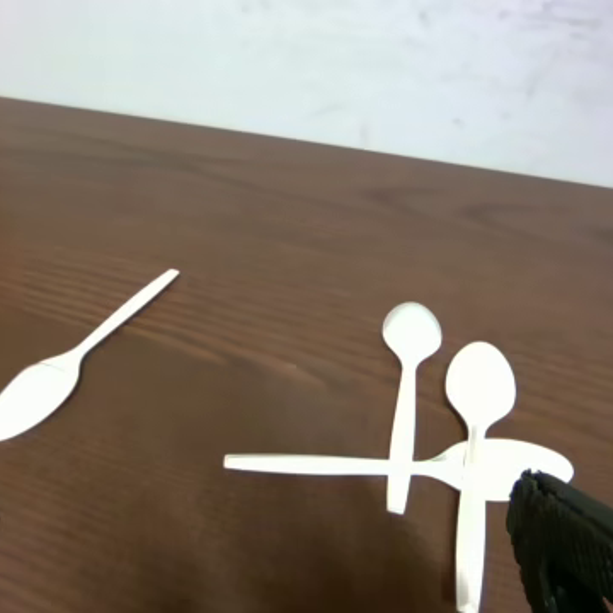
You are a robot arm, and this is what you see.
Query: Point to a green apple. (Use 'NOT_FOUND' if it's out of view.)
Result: NOT_FOUND
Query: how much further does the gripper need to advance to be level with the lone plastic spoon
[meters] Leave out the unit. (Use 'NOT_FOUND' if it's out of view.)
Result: 0.182
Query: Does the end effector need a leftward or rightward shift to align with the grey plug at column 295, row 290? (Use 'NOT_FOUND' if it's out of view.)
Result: NOT_FOUND
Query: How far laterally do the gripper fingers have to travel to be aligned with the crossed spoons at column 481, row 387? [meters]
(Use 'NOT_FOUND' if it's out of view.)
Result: right by 0.135
